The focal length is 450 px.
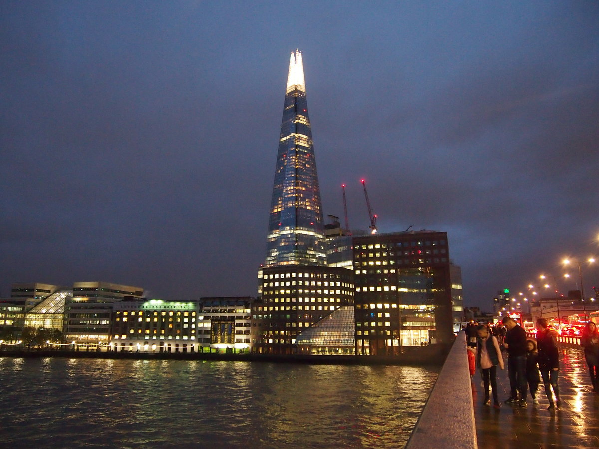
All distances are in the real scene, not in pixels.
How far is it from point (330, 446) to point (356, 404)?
66.4 ft

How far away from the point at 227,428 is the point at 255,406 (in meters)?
11.7

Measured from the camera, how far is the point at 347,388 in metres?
69.4

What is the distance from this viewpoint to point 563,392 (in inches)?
554

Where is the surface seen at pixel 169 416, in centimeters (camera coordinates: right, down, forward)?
(-1401, 2076, 4841)

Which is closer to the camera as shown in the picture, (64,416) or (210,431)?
(210,431)

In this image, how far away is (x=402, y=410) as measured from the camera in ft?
163

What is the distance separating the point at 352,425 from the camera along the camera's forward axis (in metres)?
41.6

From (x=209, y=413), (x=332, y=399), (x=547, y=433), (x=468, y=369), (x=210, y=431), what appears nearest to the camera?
(x=547, y=433)

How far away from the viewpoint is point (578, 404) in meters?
11.9

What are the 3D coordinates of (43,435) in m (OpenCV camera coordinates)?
(-23.67, 19.52, 41.41)

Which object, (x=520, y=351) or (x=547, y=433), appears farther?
(x=520, y=351)

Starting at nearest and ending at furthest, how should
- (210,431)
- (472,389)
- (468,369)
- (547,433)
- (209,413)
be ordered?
(547,433) → (468,369) → (472,389) → (210,431) → (209,413)

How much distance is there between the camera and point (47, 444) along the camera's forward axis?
3822 centimetres

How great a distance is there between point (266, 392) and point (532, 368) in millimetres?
57657

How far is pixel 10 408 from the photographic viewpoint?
176 ft

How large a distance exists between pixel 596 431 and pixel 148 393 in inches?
2595

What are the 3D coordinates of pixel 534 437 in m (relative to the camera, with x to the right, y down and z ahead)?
(4.55, 4.12, 8.66)

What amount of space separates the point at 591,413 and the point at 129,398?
61.8 m

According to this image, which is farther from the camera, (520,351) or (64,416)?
(64,416)

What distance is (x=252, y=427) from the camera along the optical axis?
1684 inches

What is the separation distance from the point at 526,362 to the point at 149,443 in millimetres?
34420

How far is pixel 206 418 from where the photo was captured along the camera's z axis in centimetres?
4684
